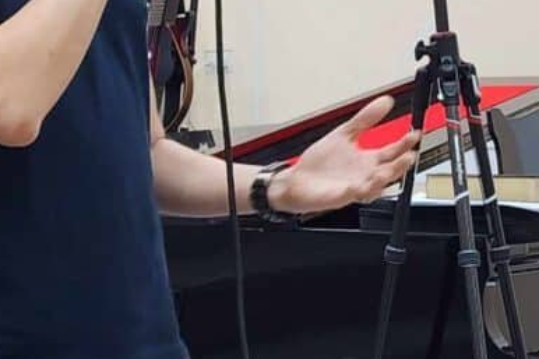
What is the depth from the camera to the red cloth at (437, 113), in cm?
553.7
